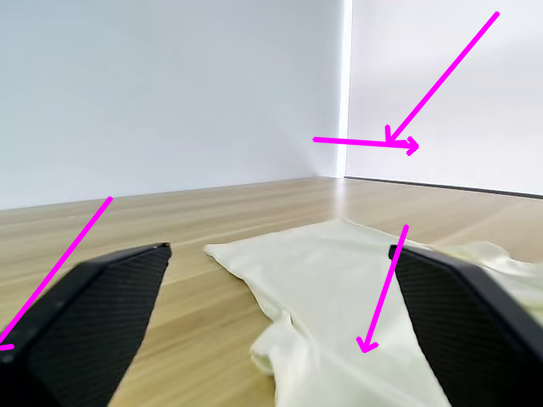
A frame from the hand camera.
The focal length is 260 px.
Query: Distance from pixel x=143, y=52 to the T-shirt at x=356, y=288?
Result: About 0.665 m apart.
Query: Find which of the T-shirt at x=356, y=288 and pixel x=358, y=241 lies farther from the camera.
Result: Pixel x=358, y=241 is the farther one.
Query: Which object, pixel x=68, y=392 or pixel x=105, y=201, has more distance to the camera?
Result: Pixel x=105, y=201 is further away.
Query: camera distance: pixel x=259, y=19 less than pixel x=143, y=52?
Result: no
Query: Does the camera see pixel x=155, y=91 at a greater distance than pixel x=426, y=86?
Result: no
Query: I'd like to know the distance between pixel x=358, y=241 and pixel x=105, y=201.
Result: Close to 0.560 m.
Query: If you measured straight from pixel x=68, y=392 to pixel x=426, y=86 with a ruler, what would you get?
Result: Estimated: 1.000 m.
